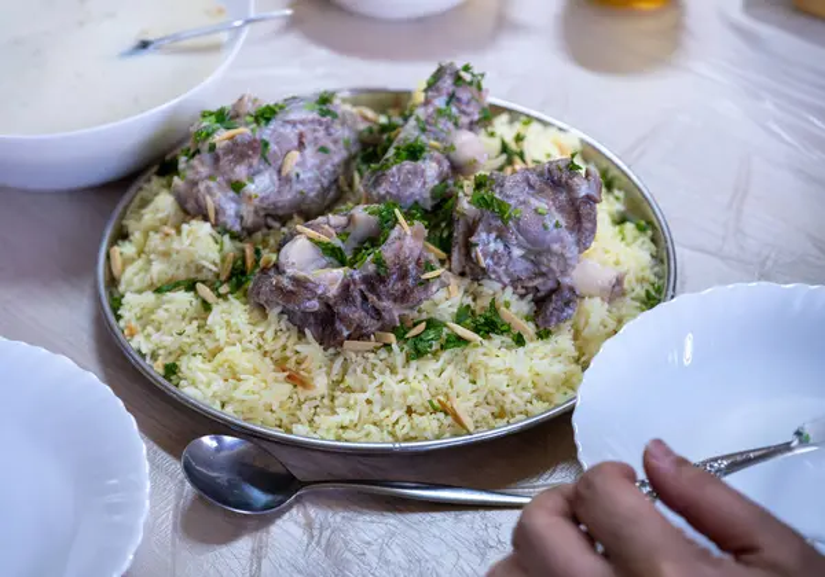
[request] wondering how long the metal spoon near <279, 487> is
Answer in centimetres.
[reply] 20.1cm.
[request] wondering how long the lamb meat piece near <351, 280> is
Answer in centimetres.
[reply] 11.4cm.
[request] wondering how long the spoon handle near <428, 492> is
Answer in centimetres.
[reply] 13.0cm.
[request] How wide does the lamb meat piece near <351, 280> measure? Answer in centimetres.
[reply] 7.7cm.
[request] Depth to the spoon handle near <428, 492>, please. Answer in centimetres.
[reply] 70.5cm.
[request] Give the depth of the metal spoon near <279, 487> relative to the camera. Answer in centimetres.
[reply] 71.4cm.
